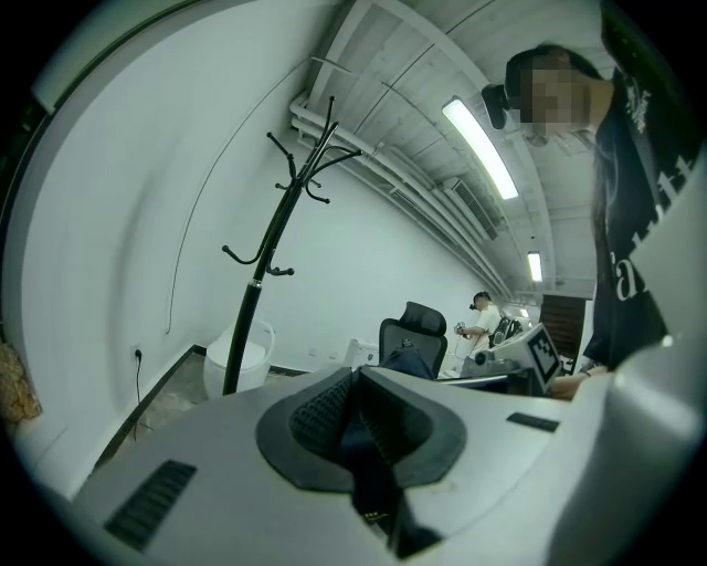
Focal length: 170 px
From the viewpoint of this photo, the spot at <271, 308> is 162 centimeters away.
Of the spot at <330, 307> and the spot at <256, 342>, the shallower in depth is the spot at <256, 342>.
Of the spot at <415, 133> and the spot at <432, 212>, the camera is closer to the spot at <415, 133>.
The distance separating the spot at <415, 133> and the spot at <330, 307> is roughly 217 centimeters.
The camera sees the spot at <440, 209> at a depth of 195 centimeters.
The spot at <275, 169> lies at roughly 149 centimeters from the camera.
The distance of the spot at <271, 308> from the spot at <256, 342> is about 43 centimeters.
